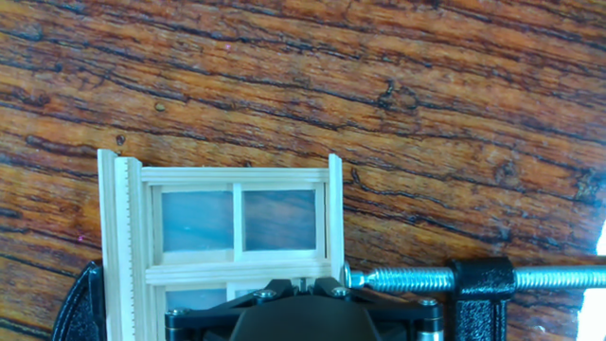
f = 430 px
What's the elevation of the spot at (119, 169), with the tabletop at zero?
About 22mm.
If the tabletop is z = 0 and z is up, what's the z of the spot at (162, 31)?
About 0mm.
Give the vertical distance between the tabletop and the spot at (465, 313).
About 17mm.
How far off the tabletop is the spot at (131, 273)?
About 21mm.
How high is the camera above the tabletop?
About 286mm.
